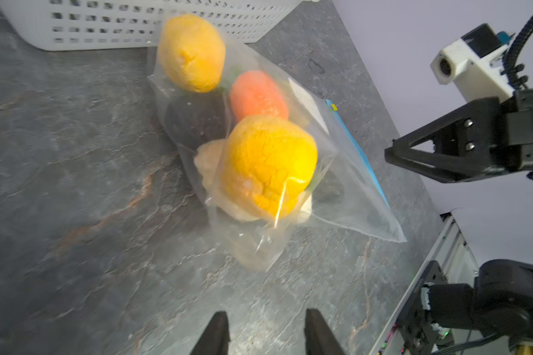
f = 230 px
The gripper is, relative to the white perforated basket near [57, 25] in this image, on the right.
Horizontally in the image, the round yellow fruit near [270, 156] is, relative to the food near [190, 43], to the right.
Sliding the white perforated basket near [57, 25] over to the round yellow fruit near [270, 156] would move it in the image in this vertical direction: down.
Looking at the image, the round yellow fruit near [270, 156] is positioned relative to the food in this vertical direction: down.
